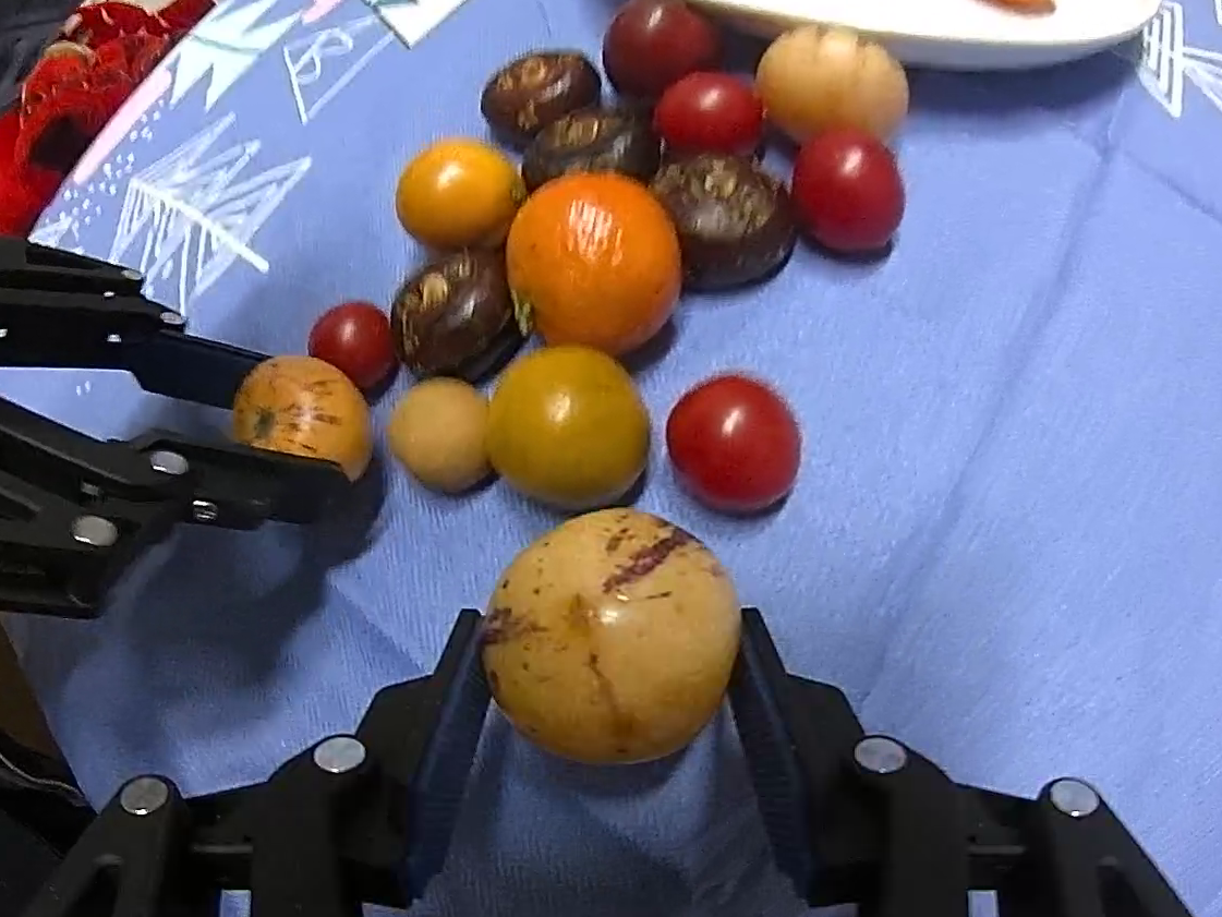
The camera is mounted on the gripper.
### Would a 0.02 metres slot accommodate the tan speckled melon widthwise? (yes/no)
no

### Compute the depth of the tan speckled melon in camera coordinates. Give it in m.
approximately 0.096 metres

